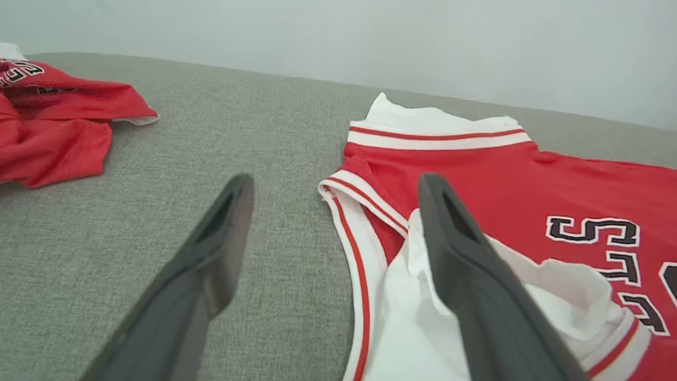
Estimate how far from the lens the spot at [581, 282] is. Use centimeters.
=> 19.6 cm
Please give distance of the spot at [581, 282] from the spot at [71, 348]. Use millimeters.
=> 227 mm
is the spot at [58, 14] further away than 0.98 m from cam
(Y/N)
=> N
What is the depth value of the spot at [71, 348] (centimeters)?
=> 18.1 cm
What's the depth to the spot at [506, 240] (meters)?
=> 0.267 m
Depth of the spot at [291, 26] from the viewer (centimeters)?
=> 58.3 cm
